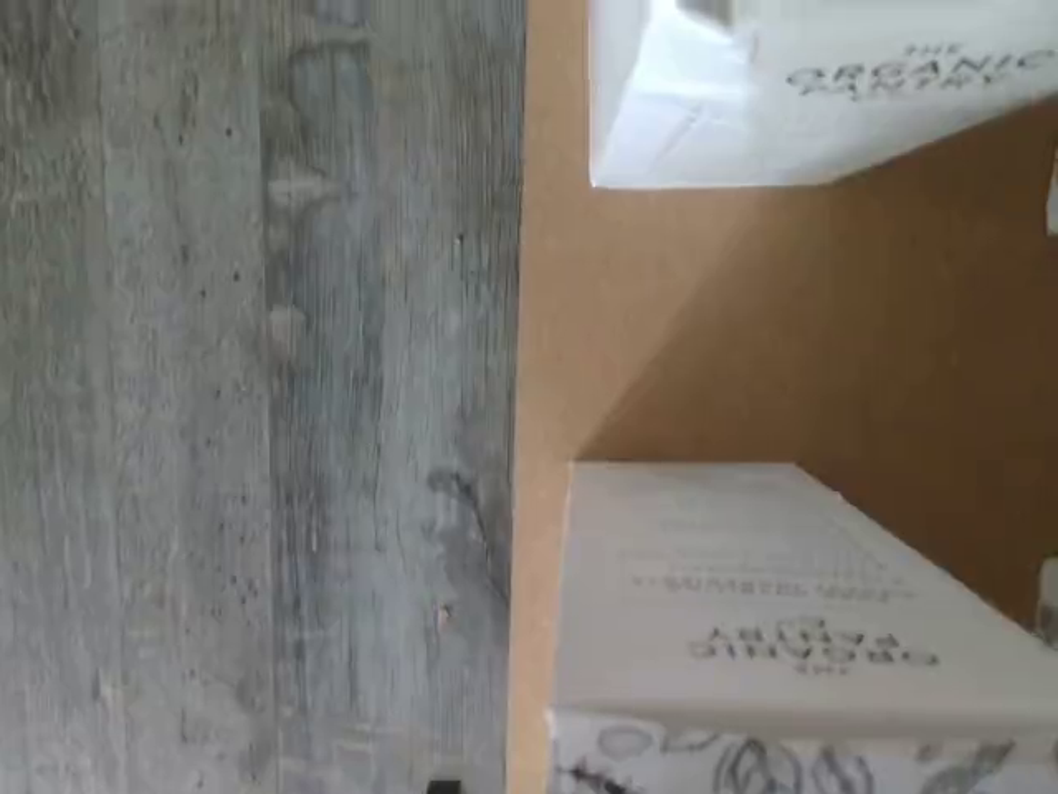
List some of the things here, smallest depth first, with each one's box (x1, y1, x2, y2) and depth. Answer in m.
white cardboard box: [549, 463, 1058, 794]; 0.131 m
white cardboard box: [589, 0, 1058, 189]; 0.135 m
brown cardboard sheet: [509, 0, 1058, 794]; 0.279 m

